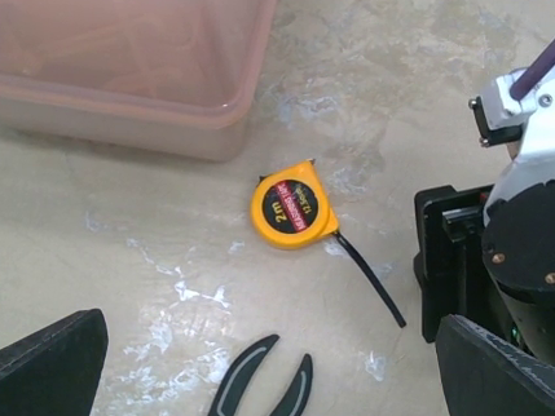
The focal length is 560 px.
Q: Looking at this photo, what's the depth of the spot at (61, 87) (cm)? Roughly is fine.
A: approx. 32 centimetres
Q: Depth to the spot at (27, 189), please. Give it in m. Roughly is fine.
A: approx. 0.43 metres
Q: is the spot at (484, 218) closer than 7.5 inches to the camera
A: no
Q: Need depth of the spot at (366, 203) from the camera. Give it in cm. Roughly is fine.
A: approx. 42 centimetres
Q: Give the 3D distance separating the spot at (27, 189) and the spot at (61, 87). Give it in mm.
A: approx. 142 millimetres
